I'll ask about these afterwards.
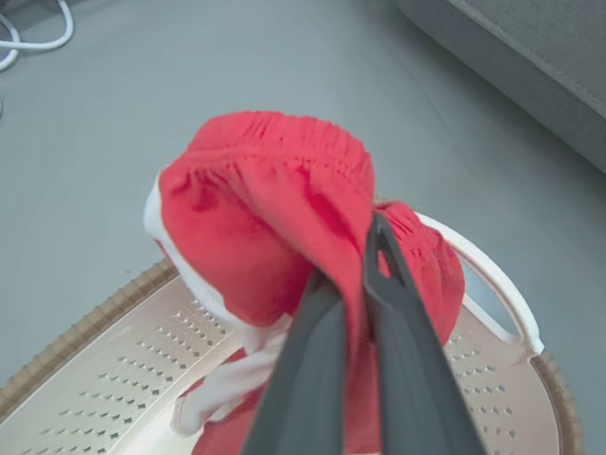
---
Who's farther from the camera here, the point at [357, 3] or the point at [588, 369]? point at [357, 3]
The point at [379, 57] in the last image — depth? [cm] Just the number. 48.0
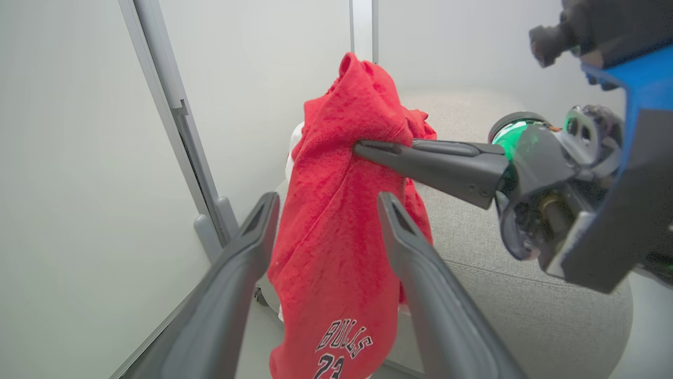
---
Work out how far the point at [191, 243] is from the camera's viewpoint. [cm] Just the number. 60.5
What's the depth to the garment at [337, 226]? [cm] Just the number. 16.3
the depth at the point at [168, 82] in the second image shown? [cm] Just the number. 51.4
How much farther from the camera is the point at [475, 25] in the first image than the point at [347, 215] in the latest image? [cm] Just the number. 19.0
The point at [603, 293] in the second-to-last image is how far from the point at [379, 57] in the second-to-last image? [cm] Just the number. 37.0
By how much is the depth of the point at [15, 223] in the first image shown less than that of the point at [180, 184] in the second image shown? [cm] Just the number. 15.8
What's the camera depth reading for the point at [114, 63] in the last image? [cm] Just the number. 41.6
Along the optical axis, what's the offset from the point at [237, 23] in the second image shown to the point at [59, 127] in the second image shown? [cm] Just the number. -28.9
